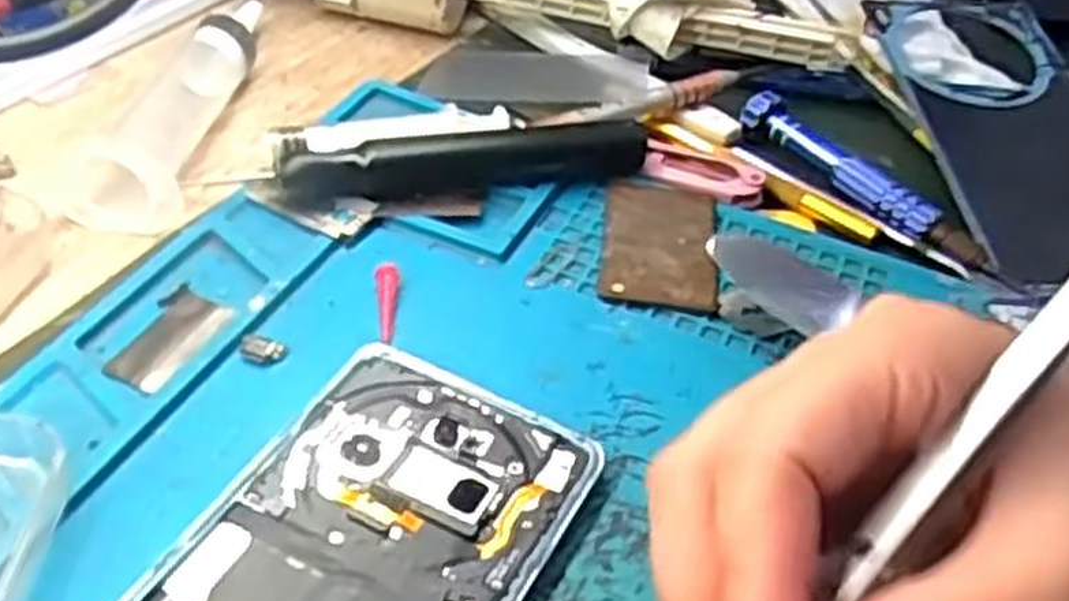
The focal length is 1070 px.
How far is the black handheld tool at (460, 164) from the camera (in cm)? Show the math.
Edges: (275, 185), (646, 143)
Physical span parallel to the image plane ≈ 12.3 cm
Span in pixels = √((646 - 275)² + (185 - 143)²) = 373 px
Distance from the camera = focal length · physical span / span in pixels = 1070 · 12.3 / 373 = 35.3 cm
